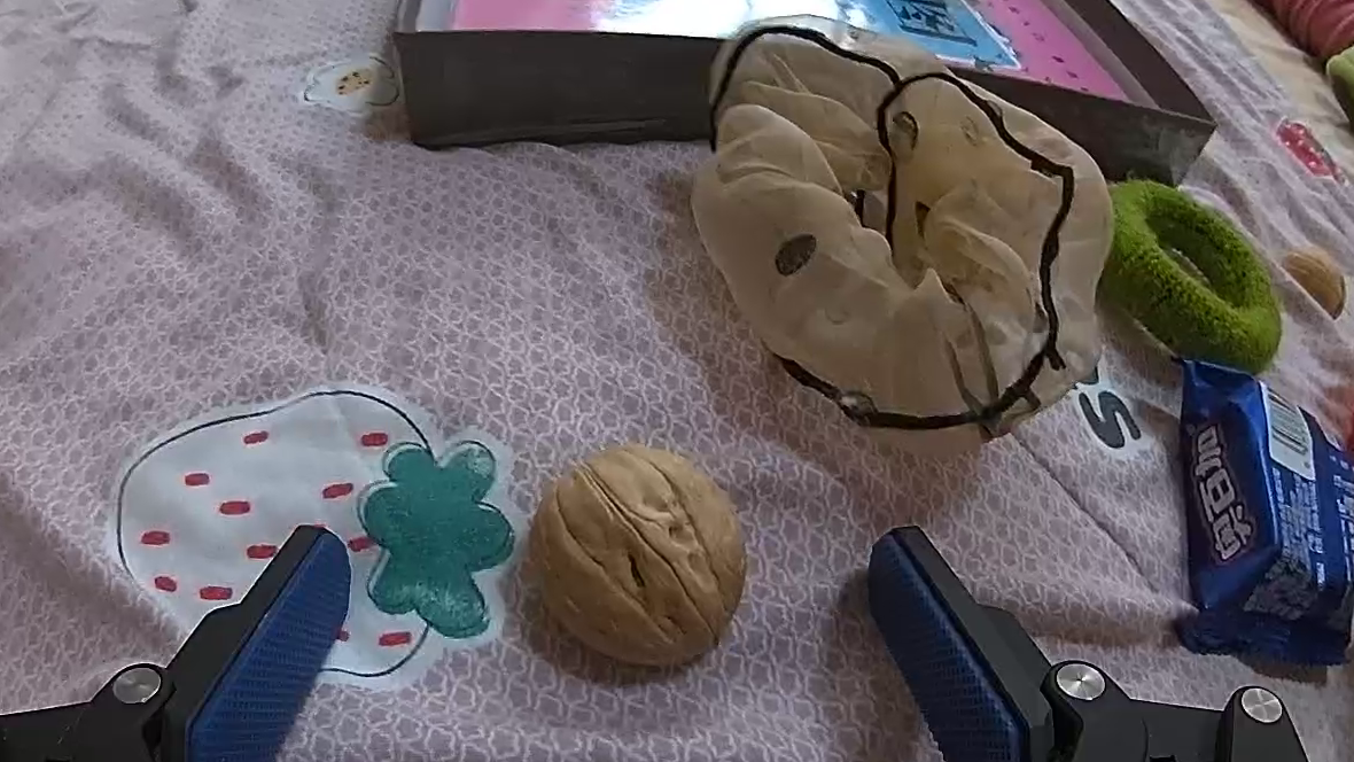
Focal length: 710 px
| the walnut located at (635, 569) width, estimated | 3.3 cm |
| Euclidean the tray located at (557, 93)–the cream scrunchie located at (902, 254) | 10.2 cm |
| depth to the cream scrunchie located at (902, 254) | 13.5 cm |
| the walnut located at (635, 569) z-depth | 9.7 cm |
